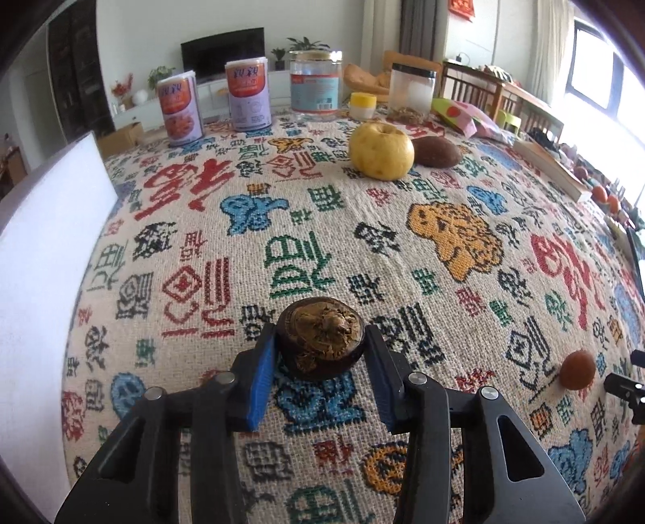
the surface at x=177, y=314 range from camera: 0.138 meters
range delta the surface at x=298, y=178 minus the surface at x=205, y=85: -1.550 meters
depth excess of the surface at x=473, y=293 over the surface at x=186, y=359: 0.031 meters
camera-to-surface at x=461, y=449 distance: 0.086 meters
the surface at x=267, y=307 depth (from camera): 0.144 meters
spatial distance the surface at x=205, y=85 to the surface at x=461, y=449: 2.813 meters
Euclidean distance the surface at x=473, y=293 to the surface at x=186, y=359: 0.189 meters
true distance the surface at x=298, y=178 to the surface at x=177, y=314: 0.170 meters
